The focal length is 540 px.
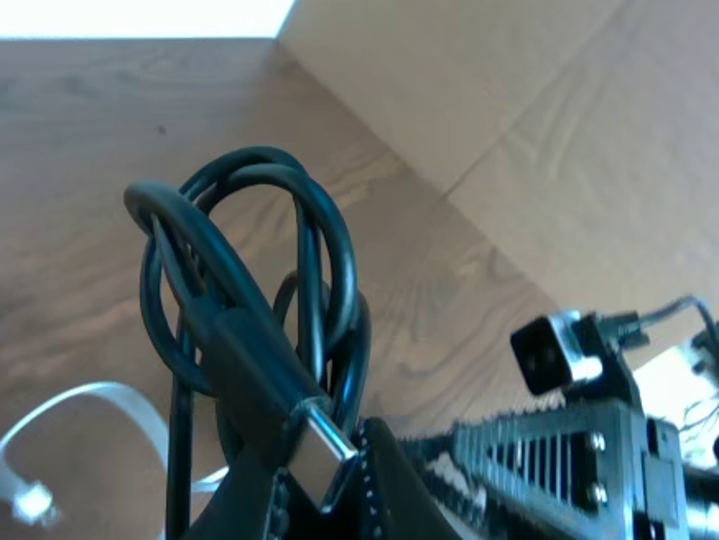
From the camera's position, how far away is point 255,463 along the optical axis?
0.07 meters

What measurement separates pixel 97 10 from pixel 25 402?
48.9 cm

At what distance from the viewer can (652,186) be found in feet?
2.54

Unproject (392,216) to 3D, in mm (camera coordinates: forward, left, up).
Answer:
(764, -45, 76)

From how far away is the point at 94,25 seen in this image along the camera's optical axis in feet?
2.02

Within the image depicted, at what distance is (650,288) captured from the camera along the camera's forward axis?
32.28 inches

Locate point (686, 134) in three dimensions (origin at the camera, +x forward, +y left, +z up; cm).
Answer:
(73.6, -43.9, 18.3)

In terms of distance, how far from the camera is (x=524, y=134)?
82.5 cm

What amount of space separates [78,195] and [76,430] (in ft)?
0.73

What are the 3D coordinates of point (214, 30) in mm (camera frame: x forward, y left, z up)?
(805, 224, 369)

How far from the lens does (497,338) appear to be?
0.71 m

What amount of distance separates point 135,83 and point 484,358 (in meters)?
0.53

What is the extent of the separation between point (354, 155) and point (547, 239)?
0.33 meters

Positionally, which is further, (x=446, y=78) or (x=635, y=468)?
(x=446, y=78)

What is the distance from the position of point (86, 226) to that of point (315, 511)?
0.44 meters

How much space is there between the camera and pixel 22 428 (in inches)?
12.35

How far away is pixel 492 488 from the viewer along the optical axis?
0.741ft

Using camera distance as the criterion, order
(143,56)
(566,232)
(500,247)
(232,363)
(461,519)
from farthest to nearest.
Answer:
(500,247), (566,232), (143,56), (461,519), (232,363)

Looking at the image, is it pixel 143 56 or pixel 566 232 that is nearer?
pixel 143 56

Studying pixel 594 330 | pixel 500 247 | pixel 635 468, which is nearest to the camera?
pixel 635 468

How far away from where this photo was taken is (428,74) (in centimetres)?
85.7

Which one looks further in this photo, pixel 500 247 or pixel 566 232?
pixel 500 247

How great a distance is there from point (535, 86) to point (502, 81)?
0.160ft
